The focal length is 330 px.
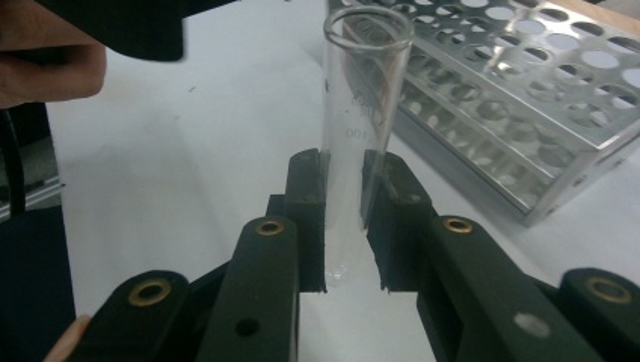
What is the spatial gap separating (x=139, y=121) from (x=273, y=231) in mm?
283

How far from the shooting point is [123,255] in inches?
8.60

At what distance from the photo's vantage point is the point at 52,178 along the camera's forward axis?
1142 mm

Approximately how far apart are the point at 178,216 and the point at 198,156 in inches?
2.25

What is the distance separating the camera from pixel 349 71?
0.215 feet

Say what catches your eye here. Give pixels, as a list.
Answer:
- clear glass tube [355,142]

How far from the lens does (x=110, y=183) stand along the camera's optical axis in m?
0.26

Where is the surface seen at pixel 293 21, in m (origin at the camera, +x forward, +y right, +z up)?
(0.386, -0.031, 0.188)

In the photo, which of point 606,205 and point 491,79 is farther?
point 606,205

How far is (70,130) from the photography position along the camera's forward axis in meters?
0.30

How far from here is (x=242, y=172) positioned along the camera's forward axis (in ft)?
0.83

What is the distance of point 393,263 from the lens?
3.23 inches

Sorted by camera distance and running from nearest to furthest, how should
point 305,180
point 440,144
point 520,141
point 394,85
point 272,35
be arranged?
point 394,85
point 305,180
point 520,141
point 440,144
point 272,35

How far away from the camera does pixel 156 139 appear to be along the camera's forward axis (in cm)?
28.4

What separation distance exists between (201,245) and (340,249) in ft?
0.48

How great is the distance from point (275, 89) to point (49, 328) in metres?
0.25

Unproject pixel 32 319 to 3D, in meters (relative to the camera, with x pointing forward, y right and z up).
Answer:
(0.228, -0.201, -0.097)

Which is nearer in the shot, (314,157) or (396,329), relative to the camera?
(314,157)
